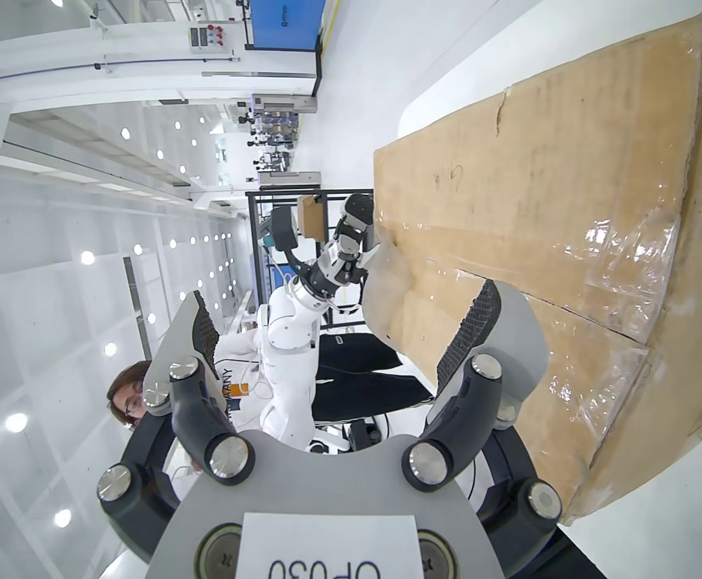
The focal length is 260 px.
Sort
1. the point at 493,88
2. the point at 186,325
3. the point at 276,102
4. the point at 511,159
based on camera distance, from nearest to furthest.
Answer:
the point at 186,325 → the point at 511,159 → the point at 493,88 → the point at 276,102

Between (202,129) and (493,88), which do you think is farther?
(202,129)

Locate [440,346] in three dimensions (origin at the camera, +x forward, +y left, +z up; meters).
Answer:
(0.246, -0.098, -0.065)

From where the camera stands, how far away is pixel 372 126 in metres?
2.340

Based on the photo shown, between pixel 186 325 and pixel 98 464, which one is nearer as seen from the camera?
pixel 186 325

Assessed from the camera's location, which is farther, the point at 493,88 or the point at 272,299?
the point at 272,299

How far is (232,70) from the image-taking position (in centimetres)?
337.0

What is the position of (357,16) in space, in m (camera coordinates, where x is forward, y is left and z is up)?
(2.281, -0.210, 2.467)

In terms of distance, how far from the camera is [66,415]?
3.740 metres

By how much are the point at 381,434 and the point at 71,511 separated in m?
5.019

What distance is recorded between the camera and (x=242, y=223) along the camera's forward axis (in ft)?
21.664

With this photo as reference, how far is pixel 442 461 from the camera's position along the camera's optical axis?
55 millimetres

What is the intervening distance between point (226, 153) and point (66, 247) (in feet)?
11.083

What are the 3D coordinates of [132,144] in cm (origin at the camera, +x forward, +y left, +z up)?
(440.8, 355.6, 236.3)

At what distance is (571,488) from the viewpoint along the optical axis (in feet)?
0.391

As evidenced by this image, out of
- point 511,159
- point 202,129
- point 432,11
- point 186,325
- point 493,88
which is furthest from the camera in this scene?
point 202,129

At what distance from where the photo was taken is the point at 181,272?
5.766 m

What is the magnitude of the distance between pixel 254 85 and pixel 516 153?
4558 millimetres

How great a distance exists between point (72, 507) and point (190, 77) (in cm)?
645.4

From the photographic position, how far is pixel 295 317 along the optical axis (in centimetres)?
43.7

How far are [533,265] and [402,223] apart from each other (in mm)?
165

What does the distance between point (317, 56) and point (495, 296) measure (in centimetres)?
487.4

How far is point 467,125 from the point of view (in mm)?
177
